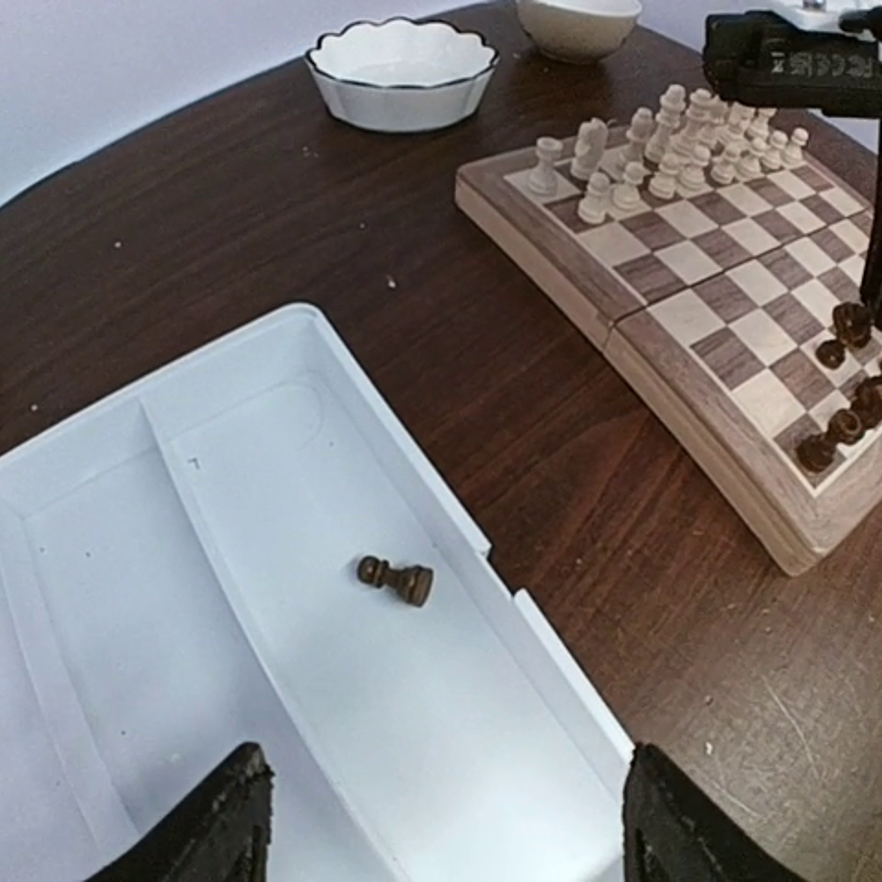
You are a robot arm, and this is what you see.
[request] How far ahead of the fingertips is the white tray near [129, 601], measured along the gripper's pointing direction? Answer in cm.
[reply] 11.5 centimetres
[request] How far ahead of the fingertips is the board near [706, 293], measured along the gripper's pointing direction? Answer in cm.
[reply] 24.2 centimetres
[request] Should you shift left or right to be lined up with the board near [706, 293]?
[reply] right
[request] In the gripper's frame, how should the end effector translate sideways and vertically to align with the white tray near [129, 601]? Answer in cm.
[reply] 12.8 centimetres to the left / 5.7 centimetres down
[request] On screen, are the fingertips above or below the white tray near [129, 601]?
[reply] below
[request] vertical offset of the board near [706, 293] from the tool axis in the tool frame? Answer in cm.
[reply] 4.4 centimetres up
